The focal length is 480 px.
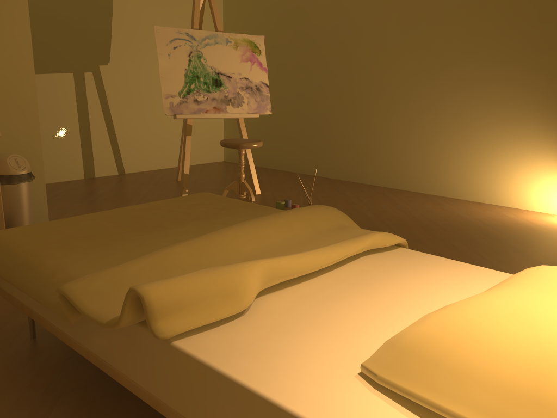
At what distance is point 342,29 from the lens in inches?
198

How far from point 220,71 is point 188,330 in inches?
135

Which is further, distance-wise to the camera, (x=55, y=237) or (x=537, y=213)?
(x=537, y=213)

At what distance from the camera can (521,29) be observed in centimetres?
395

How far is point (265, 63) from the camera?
449 centimetres

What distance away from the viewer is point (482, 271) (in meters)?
1.61

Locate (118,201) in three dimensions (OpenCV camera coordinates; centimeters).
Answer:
(-137, -7, 415)

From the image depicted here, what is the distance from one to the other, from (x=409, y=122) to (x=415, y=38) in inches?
30.8

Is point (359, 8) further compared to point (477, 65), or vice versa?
point (359, 8)

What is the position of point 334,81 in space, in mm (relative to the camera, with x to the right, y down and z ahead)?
(607, -1376, 5205)

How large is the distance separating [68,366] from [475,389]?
1.40 meters

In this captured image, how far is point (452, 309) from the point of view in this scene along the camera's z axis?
101cm

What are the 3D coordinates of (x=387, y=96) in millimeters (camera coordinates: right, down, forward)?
(1092, -1130, 4829)

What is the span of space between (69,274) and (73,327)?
18 centimetres

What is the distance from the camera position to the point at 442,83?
175 inches

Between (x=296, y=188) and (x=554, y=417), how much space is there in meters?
4.18

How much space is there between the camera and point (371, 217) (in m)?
3.79

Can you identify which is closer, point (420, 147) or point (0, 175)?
point (0, 175)

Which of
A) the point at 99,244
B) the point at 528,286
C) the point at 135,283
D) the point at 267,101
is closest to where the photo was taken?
the point at 528,286

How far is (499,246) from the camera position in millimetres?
3133

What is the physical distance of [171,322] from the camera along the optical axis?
1.13m

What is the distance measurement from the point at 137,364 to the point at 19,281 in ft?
1.78

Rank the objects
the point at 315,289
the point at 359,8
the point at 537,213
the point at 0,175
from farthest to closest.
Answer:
the point at 359,8, the point at 537,213, the point at 0,175, the point at 315,289
